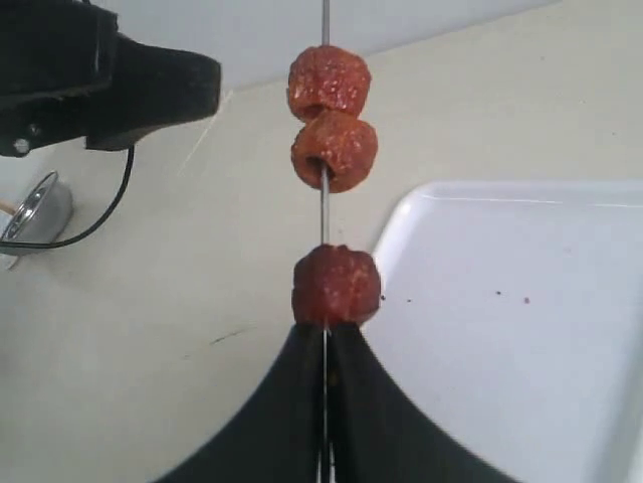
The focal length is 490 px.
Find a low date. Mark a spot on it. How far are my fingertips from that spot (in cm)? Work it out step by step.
Where the fingertips would meet: at (326, 361), depth ≈ 12.0 cm
Low date: at (337, 285), depth ≈ 10.8 cm
Ahead = object depth − fingertip depth = 10.8 − 12.0 = -1.2 cm
Right of the fingertips ≈ 0.2 cm
Down from the fingertips ≈ -2.0 cm
Distance = √(ahead² + right² + down²) = √((-1.2)² + 0.2² + (-2.0)²) = 2.3 cm
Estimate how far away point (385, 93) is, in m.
0.508
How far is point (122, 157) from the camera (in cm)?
116.8
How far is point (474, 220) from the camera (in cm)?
33.2
